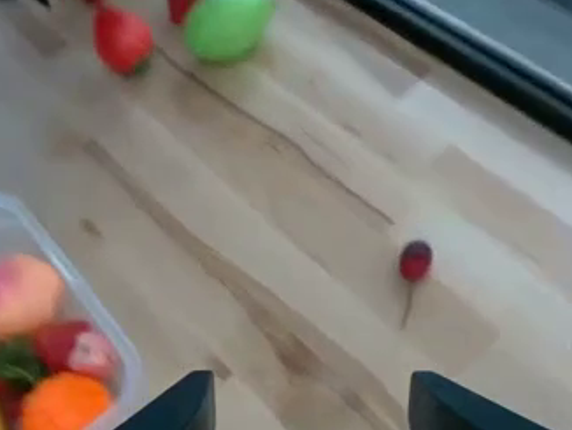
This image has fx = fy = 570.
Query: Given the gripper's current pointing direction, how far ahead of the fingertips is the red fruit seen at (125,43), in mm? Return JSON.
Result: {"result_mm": 377}
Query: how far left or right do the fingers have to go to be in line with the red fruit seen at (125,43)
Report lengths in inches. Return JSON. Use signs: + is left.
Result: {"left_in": 4.9}
